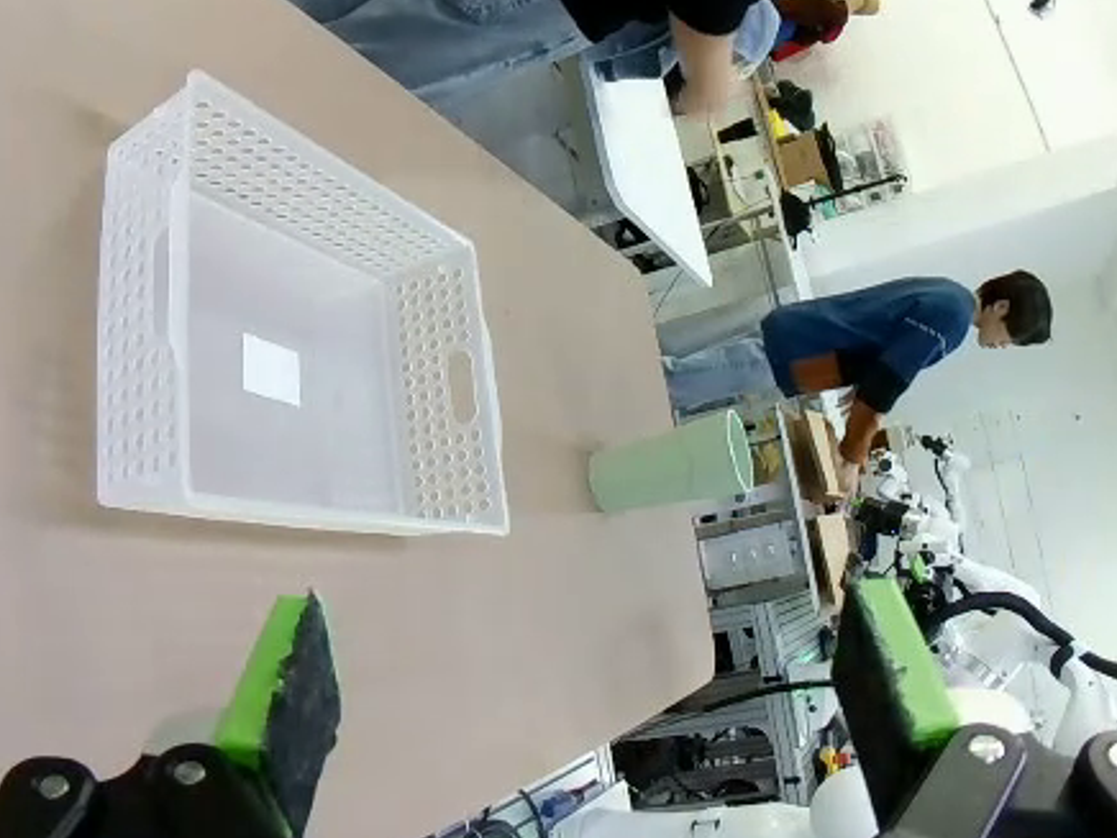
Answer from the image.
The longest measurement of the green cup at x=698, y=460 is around 16.7 centimeters.
